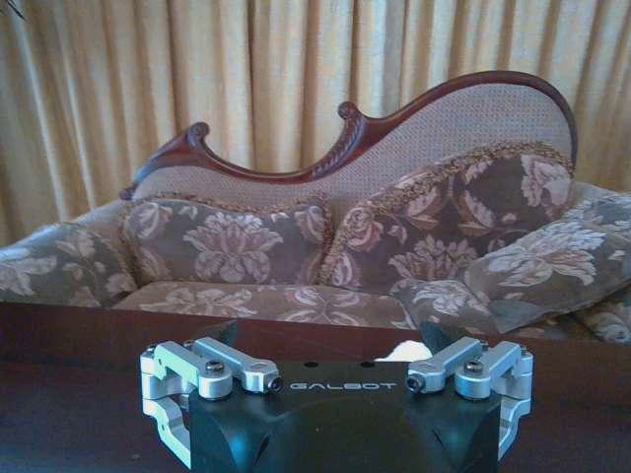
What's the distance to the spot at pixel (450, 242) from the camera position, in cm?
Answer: 117 cm
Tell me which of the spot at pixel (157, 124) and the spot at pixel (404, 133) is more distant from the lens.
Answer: the spot at pixel (157, 124)
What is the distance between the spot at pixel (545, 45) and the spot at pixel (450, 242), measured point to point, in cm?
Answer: 124 cm
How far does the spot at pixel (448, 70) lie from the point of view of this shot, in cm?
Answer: 180 cm
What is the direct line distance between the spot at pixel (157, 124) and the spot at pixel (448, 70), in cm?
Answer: 147 cm
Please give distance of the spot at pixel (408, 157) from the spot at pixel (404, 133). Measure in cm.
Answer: 9 cm
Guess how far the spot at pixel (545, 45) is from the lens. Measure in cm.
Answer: 174 cm
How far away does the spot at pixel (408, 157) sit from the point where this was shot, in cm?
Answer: 135 cm
